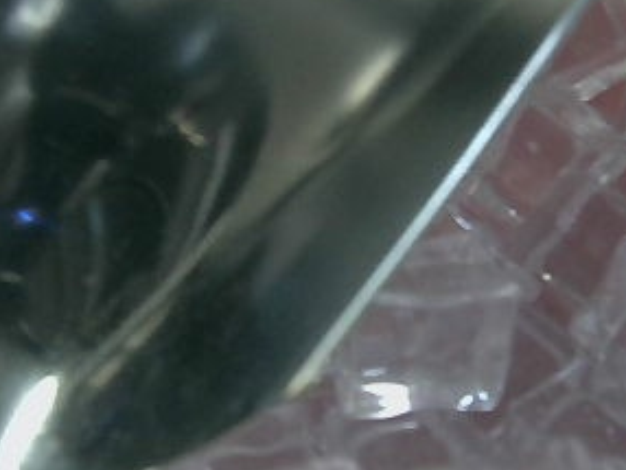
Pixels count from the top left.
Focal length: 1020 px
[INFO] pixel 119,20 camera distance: 4.3 inches
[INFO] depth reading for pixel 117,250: 4.0 inches
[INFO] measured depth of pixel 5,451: 3.6 inches
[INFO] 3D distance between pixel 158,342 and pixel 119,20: 1.4 inches
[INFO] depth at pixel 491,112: 4.1 inches
